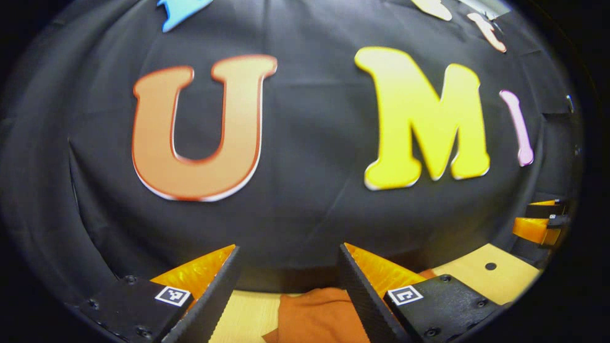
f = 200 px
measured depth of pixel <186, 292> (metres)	0.061
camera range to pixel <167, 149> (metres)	0.320
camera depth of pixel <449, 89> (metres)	0.325
